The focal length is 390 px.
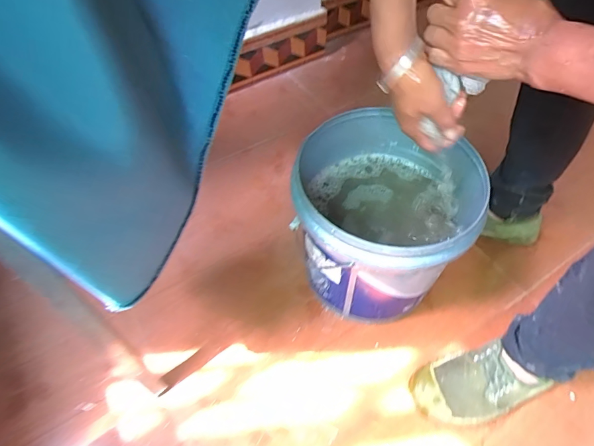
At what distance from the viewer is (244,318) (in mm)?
672

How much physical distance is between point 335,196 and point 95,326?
18.06 inches

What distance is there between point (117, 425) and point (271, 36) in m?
0.913

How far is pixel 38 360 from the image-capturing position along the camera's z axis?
629mm

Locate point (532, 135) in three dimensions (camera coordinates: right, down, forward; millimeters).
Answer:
(362, -135, 596)

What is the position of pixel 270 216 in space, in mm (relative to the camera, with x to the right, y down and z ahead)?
(-53, -13, 809)

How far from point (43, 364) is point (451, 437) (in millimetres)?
630

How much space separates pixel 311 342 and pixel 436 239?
0.265 m

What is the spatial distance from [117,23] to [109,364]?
1.664 feet

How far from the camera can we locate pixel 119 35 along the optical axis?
37.4 centimetres

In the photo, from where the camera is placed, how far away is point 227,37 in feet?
1.747

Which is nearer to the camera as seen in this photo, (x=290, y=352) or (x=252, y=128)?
(x=290, y=352)

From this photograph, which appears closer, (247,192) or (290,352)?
(290,352)

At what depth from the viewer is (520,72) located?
37.6 centimetres

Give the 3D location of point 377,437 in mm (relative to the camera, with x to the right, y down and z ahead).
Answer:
(117, 311, 568)

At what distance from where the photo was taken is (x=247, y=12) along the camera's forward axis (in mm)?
535

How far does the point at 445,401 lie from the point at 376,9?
0.515 metres

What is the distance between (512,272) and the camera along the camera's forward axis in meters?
0.726

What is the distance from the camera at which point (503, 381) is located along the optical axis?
0.551m

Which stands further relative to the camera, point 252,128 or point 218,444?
point 252,128

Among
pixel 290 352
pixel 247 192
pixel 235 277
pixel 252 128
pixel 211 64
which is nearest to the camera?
pixel 211 64

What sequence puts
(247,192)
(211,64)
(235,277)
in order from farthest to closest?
1. (247,192)
2. (235,277)
3. (211,64)

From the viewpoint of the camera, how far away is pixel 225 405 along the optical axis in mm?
595
